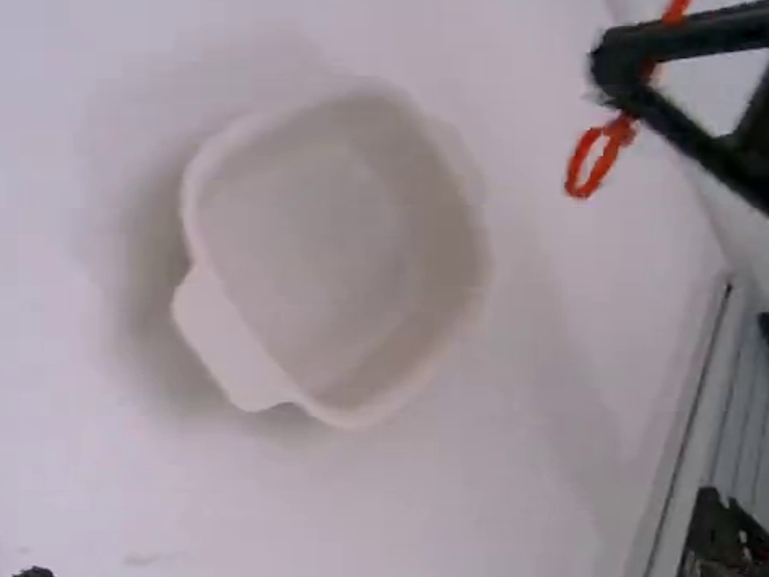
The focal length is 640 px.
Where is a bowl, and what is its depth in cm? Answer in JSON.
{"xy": [325, 265], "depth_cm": 34.2}
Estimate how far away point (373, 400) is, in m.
0.296
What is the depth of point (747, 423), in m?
0.669
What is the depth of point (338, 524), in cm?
31.2
